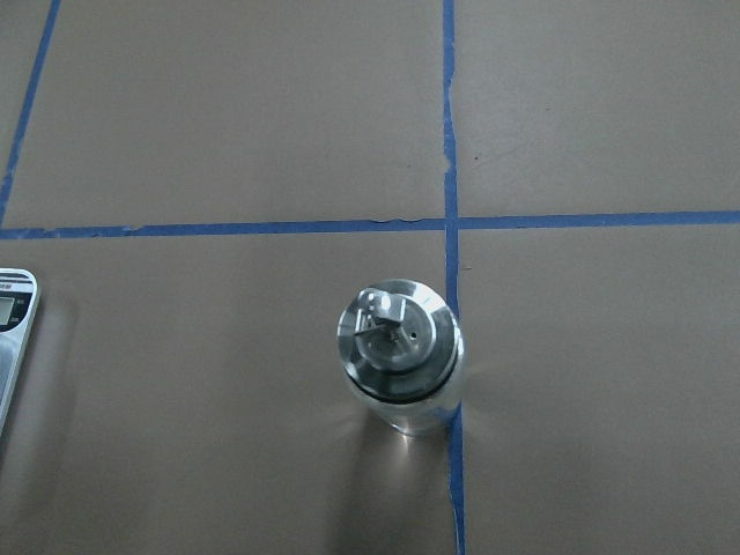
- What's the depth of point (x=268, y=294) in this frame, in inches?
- 16.4 inches
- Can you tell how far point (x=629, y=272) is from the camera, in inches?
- 15.4 inches
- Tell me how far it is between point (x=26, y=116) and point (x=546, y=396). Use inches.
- 20.5 inches
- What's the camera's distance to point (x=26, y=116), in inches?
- 19.8 inches
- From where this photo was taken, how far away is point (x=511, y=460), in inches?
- 14.1 inches
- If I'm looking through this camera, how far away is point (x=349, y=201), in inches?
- 17.1 inches
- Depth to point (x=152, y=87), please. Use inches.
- 19.6 inches
